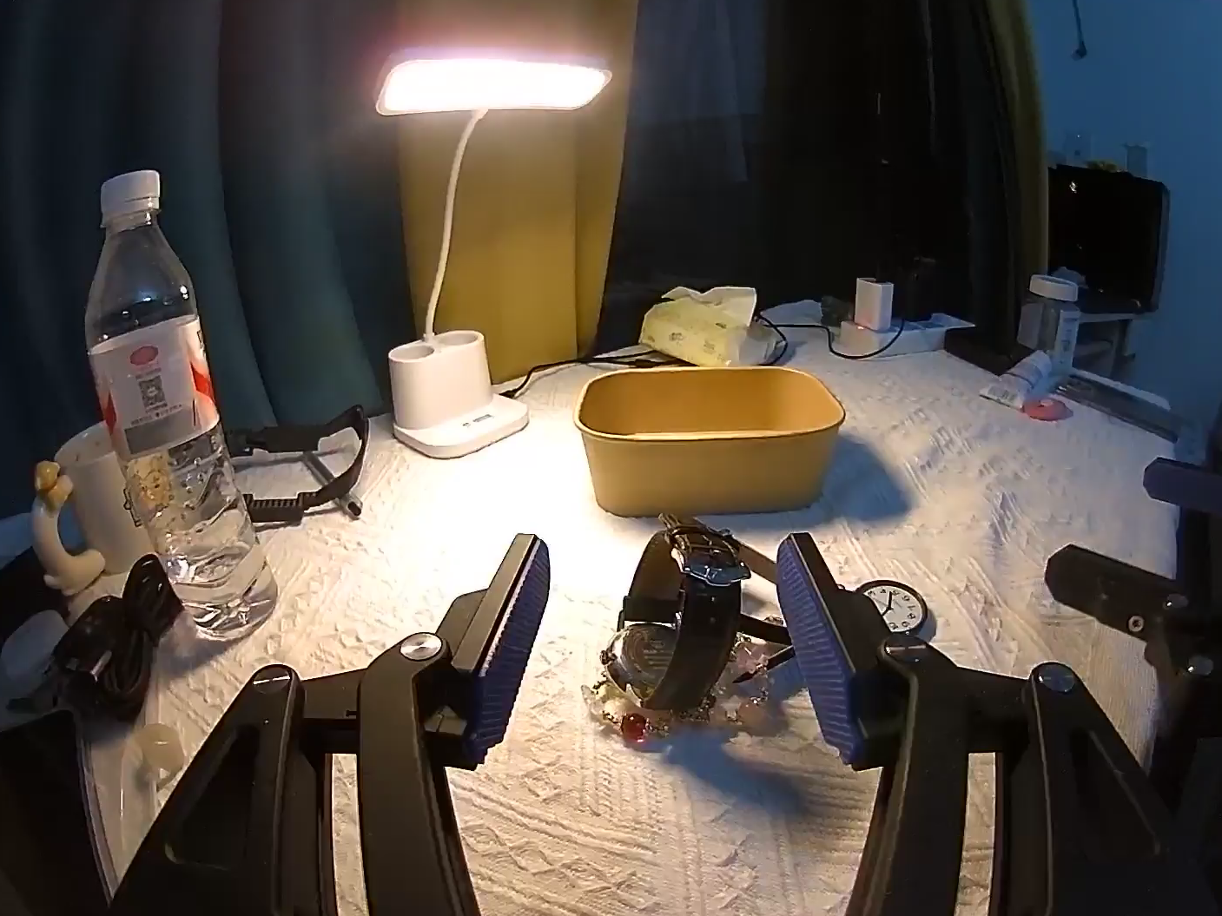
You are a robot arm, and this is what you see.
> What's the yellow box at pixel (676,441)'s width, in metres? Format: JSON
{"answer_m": 0.145}
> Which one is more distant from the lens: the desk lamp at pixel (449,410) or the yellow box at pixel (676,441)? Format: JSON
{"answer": "desk lamp"}
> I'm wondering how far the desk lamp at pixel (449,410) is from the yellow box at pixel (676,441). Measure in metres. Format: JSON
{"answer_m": 0.225}
